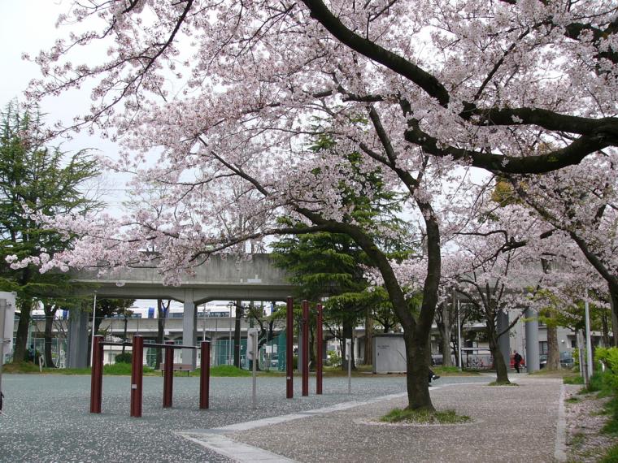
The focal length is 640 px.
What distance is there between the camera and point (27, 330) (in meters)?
37.9

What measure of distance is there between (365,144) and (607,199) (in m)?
4.71

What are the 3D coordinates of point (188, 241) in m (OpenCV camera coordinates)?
(-2.42, 0.20, 12.91)

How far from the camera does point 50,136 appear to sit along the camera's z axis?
6.66 metres

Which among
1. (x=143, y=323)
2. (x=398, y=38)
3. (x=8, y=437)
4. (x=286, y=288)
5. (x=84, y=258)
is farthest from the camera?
(x=143, y=323)

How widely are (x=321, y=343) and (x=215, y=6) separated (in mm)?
12545

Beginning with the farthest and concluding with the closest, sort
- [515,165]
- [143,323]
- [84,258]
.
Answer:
[143,323], [84,258], [515,165]

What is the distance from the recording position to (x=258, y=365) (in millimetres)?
45312

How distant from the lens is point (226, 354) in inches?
1890

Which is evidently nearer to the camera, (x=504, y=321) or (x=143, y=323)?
(x=504, y=321)

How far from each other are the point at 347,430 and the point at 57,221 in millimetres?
9225

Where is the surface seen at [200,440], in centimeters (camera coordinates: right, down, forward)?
(-147, 284, 875)

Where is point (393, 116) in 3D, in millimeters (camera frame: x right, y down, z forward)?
(1707, -2333, 13070)

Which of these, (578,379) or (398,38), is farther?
(578,379)

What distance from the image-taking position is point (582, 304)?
29.3 m

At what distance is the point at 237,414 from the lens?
12.7 m

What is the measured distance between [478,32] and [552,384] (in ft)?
62.5

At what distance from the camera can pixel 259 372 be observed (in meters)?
39.1

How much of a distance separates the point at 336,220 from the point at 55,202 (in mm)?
30174

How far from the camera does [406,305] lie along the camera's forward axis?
12.2 metres

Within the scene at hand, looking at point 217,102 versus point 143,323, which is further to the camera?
point 143,323

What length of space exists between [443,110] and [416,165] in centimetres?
442

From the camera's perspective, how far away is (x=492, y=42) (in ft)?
27.6
